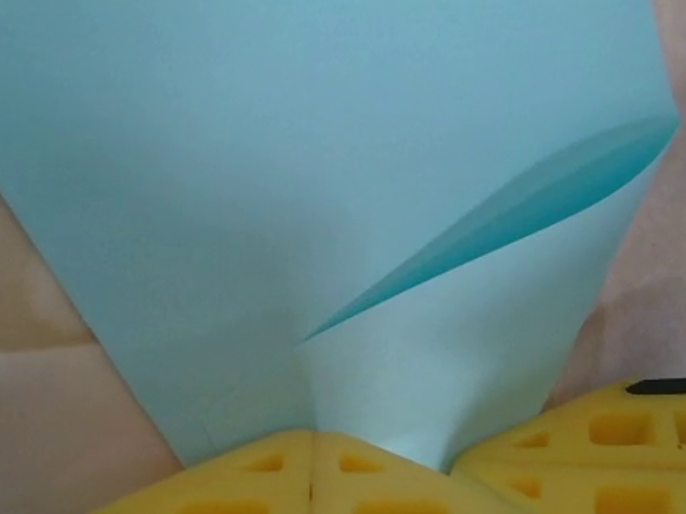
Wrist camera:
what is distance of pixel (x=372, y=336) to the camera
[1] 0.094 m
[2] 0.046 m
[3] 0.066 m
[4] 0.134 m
[1]
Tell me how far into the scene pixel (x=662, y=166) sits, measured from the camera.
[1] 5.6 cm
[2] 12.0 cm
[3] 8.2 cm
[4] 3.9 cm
[2]
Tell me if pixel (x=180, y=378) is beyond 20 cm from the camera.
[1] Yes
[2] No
[2]
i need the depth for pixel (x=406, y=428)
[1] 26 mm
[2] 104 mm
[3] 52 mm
[2]
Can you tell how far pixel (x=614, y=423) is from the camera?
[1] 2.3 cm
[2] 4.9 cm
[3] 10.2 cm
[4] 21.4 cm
[3]
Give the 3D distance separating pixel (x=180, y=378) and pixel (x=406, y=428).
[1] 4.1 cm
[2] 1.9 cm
[1]
